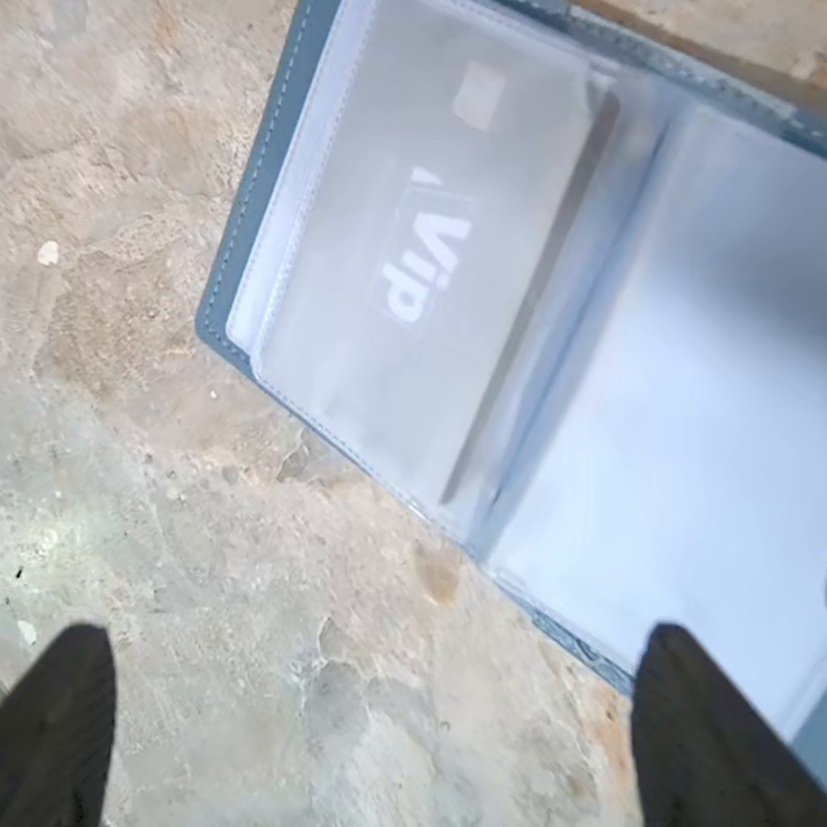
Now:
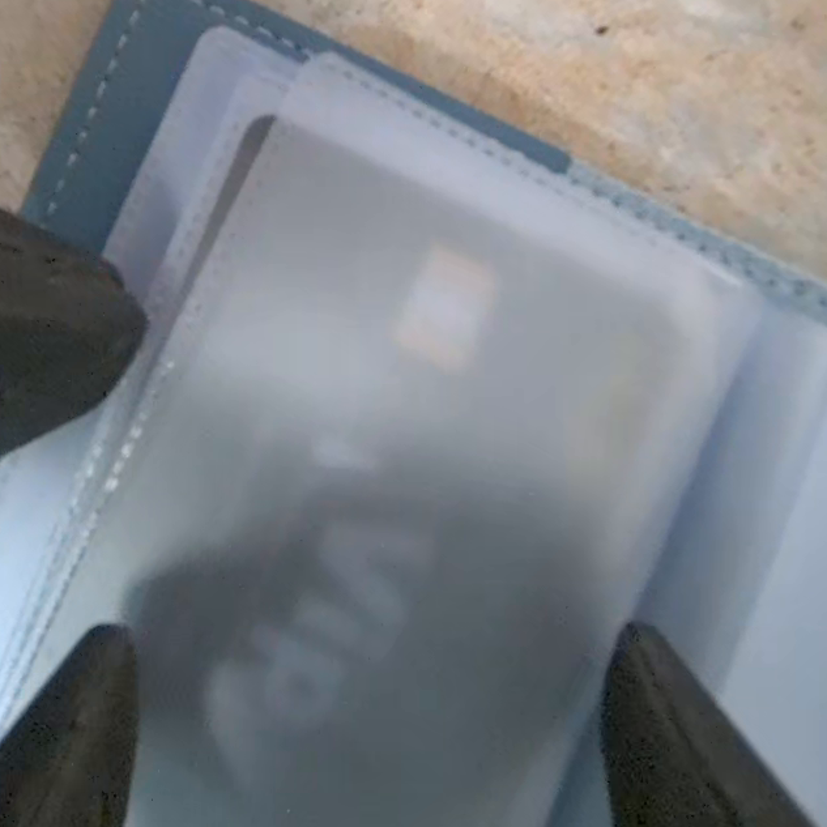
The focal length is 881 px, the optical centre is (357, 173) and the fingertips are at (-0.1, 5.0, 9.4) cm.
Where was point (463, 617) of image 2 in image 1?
[488, 268]
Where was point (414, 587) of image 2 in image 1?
[462, 249]
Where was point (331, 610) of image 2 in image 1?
[420, 259]
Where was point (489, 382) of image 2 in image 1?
[502, 137]
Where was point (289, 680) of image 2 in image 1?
[400, 295]
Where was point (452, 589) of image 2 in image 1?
[482, 252]
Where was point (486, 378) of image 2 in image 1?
[500, 135]
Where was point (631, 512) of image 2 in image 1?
[585, 216]
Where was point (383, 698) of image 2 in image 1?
[446, 309]
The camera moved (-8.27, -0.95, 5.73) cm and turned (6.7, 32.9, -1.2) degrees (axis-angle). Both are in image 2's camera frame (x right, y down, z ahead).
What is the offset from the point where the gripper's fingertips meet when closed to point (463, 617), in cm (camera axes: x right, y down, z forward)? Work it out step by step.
Same point in image 1: (488, 268)
Lens distortion: small
With the camera's turn undone = (488, 268) rotated by (-6.7, -32.9, 1.2) degrees = (-51, 388)
Shift in x = -51 - 463 = -514 px
Pixels from centre = -51 - 357 = -408 px
Depth = (focal length * move right - pixels from centre * move ahead) / shift = (881 * (-8.27) - (-408) * 5.73) / (-514) = (-7285.87 - (-2337.84)) / (-514) = -4948.03 / (-514) = 9.6 cm
Right of the camera: about 1.2 cm
Down from the camera: about 4.5 cm
Offset = (right, down, depth) - fingertips = (1.2, 4.5, 9.6) - (-0.1, 5.0, 9.4) = (1.3, -0.5, 0.2) cm
Would the fingertips close on that exact spot? yes
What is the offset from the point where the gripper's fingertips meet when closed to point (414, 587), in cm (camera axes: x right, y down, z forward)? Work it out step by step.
Same point in image 1: (462, 249)
Lens distortion: small
With the camera's turn undone = (462, 249) rotated by (-6.7, -32.9, 1.2) degrees = (-82, 368)
Shift in x = -82 - 414 = -496 px
Pixels from centre = -82 - 357 = -439 px
Depth = (focal length * move right - pixels from centre * move ahead) / shift = (881 * (-8.27) - (-439) * 5.73) / (-496) = (-7285.87 - (-2515.47)) / (-496) = -4770.4 / (-496) = 9.6 cm
Right of the camera: about 0.6 cm
Down from the camera: about 4.2 cm
Offset = (right, down, depth) - fingertips = (0.6, 4.2, 9.6) - (-0.1, 5.0, 9.4) = (0.7, -0.8, 0.2) cm
Would the fingertips close on that exact spot? maybe
